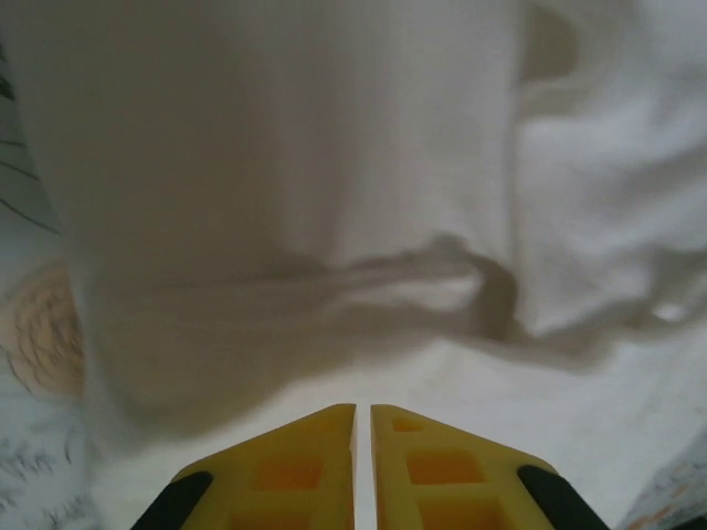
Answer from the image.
planar gripper move to the white cloth seen at (x=310, y=195): Left by 1.2 cm, up by 4.5 cm
